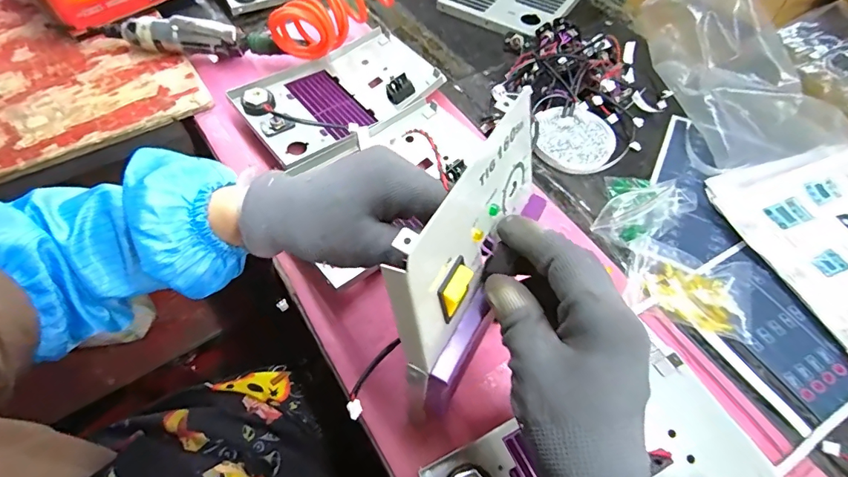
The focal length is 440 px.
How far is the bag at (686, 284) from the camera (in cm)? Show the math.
Opposite edges: (624, 290), (751, 290)
Physical size ≈ 12.1 cm
Size in the image = 751 − 624 = 127 px
Distance from the camera = focal length × physical size ÷ size in the image = 440 × 12.1 ÷ 127 = 41.9 cm
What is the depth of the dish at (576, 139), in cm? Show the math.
Opposite edges: (535, 142), (616, 142)
Physical size ≈ 9.7 cm
Size in the image = 616 − 535 = 81 px
Distance from the camera = focal length × physical size ÷ size in the image = 440 × 9.7 ÷ 81 = 52.7 cm
